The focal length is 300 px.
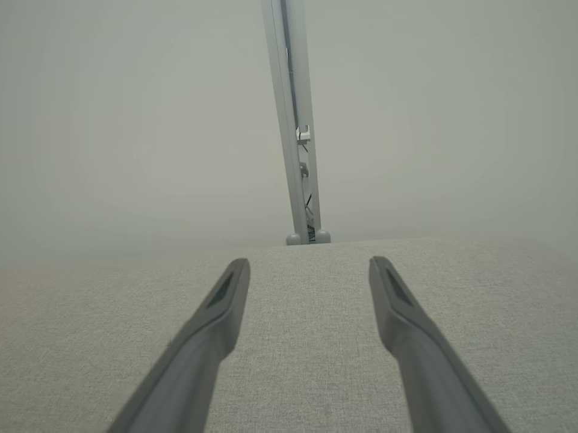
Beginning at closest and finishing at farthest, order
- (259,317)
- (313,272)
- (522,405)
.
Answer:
(522,405), (259,317), (313,272)

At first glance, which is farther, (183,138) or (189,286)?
(183,138)

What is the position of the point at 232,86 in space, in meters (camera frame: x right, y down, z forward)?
(-0.120, -0.274, 0.659)

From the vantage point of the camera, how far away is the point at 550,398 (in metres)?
0.201

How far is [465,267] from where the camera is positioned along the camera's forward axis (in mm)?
369

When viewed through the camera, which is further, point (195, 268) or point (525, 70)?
point (525, 70)

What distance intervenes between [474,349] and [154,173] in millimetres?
739

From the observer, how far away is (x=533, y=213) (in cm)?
70.6

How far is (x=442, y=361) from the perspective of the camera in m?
0.064

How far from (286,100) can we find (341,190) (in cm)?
24.3

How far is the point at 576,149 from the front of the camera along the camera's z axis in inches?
25.00

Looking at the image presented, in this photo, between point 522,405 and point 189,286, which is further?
point 189,286

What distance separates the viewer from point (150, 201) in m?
0.781

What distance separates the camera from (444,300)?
1.023ft

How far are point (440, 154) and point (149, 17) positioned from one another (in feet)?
2.212

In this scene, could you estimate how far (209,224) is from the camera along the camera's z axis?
0.798 m

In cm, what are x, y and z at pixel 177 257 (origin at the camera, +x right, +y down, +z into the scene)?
(-18.1, 6.8, 49.0)

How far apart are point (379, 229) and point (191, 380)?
75.8cm

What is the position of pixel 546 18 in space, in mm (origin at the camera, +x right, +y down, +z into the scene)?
(494, -383, 548)

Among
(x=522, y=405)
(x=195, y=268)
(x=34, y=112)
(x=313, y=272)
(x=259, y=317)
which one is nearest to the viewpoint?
(x=522, y=405)

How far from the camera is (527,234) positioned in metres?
0.726

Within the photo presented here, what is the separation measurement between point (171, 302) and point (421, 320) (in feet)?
1.155

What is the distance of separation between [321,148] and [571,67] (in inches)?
21.20
